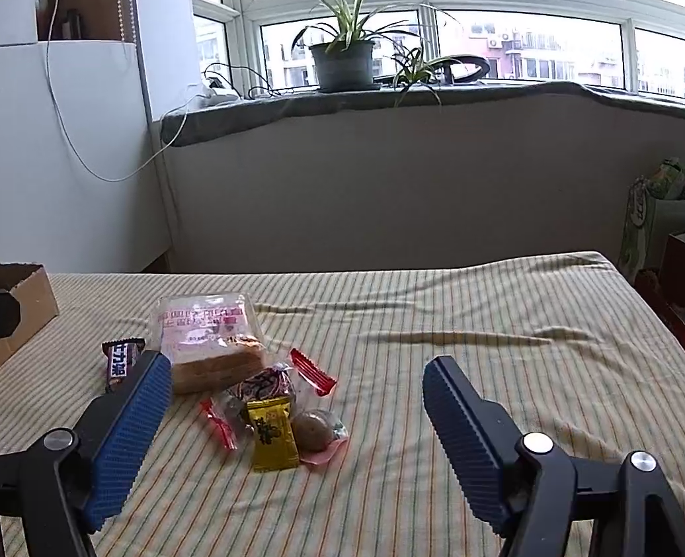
[request] Which object, the point at column 496, row 222 or the point at column 276, row 514, has more distance to the camera?
A. the point at column 276, row 514
B. the point at column 496, row 222
[reply] B
[request] Let me know whether the point at column 20, row 202 is farther from the camera than 0.26 m.
A. No
B. Yes
[reply] B
[request] Camera-to-point at column 225, row 65 range?
A. 1.272 m
B. 0.721 m
[reply] A
[request] Depth estimate for the point at column 572, row 42, please.
A. 2.304 m
B. 1.227 m
[reply] B
[request] please estimate depth for the point at column 61, row 144
A. 0.559 m
B. 0.138 m
C. 0.278 m
[reply] A
[request] Kindly provide the distance between the point at column 225, row 65 and the point at column 496, row 222.
A. 2.001 m
B. 0.585 m
C. 0.316 m
D. 1.082 m
[reply] D
[request] In this picture, how far from the camera is the point at column 566, row 8?
A. 2.198 m
B. 0.310 m
C. 1.144 m
D. 0.595 m
[reply] C
